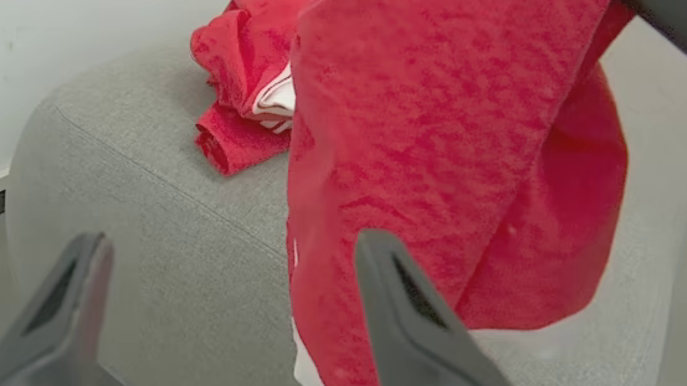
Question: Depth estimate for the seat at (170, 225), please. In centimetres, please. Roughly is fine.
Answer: roughly 45 centimetres

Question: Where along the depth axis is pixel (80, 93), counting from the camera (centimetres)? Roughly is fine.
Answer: roughly 52 centimetres

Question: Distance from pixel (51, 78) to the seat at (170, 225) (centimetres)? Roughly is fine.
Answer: roughly 46 centimetres

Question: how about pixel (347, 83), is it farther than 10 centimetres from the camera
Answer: yes

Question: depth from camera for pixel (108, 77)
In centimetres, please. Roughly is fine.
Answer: roughly 54 centimetres

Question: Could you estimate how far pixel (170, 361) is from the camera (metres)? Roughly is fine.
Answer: roughly 0.48 metres

